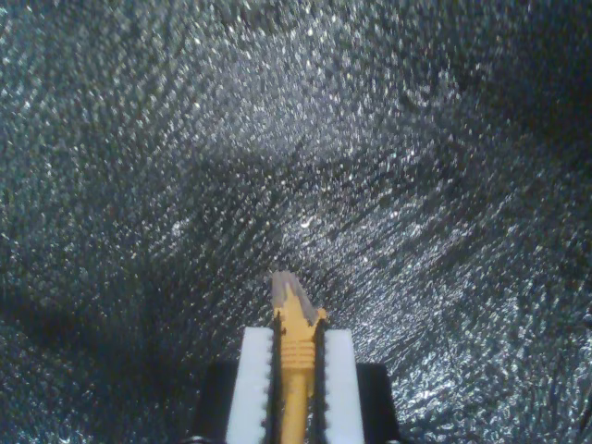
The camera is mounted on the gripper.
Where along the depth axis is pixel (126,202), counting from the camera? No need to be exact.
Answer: 37 cm
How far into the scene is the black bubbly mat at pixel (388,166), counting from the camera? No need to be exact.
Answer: 37 cm
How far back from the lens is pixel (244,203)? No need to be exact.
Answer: 37 cm
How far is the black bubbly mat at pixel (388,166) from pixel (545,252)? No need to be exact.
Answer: 12 cm
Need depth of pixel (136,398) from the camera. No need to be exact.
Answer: 36 cm
